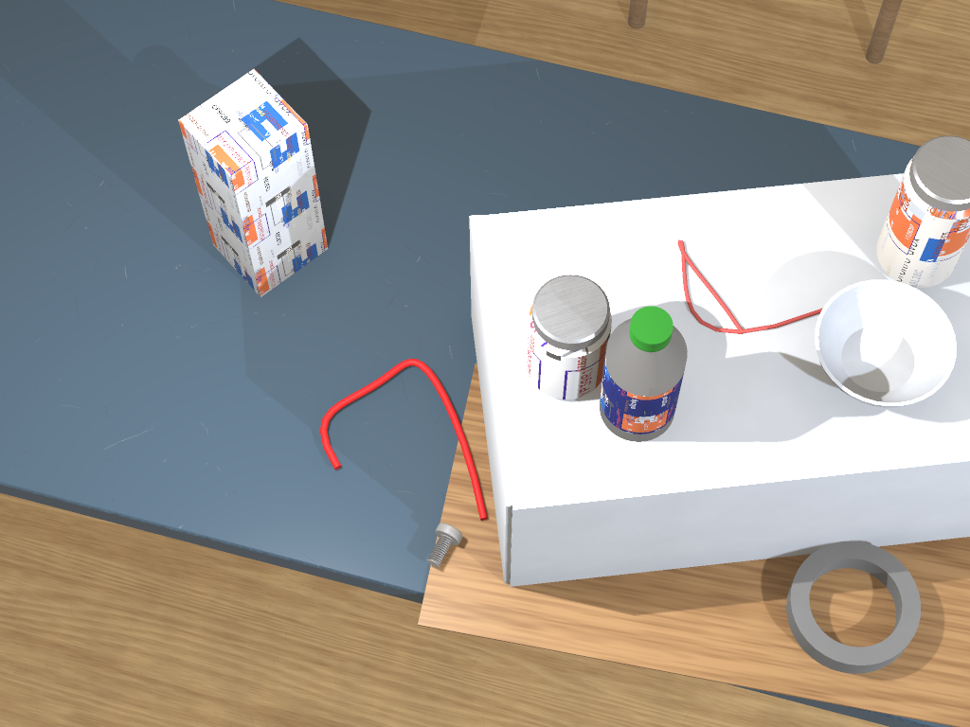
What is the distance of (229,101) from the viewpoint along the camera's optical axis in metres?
1.50

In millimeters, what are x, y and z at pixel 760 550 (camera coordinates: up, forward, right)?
(-156, 1524, 229)

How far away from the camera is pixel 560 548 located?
1.46m

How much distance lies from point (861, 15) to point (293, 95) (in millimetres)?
1451

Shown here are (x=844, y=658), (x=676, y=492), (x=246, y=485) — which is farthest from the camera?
(x=246, y=485)

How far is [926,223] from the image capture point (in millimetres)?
1362

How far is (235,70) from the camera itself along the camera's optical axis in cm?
176.3

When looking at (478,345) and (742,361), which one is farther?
(478,345)

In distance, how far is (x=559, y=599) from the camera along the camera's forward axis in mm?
1530

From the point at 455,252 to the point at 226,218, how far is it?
22.3 centimetres

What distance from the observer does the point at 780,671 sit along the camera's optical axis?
1503mm

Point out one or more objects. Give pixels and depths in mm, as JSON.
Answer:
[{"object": "jar", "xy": [568, 337], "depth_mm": 1323}]

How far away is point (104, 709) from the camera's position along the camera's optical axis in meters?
2.45

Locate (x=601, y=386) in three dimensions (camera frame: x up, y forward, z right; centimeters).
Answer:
(-1.8, 141.7, 9.0)

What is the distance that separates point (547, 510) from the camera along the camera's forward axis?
54.43 inches

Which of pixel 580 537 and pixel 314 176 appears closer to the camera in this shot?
pixel 580 537

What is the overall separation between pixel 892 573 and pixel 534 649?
1.03 metres

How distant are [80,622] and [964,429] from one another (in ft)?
4.81
